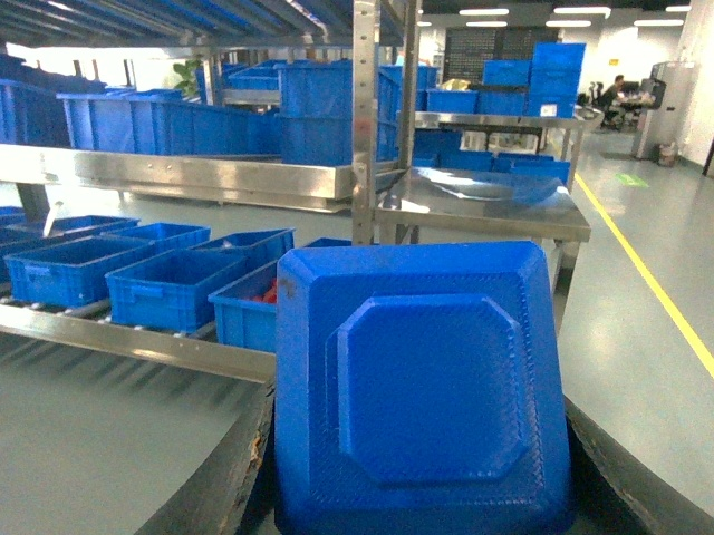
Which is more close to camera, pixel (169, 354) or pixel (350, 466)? pixel (350, 466)
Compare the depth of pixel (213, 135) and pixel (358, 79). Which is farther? pixel (213, 135)
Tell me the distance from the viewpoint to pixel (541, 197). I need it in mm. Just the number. 1322
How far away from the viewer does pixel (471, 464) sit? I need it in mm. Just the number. 67
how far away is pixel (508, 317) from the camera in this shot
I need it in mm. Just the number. 68
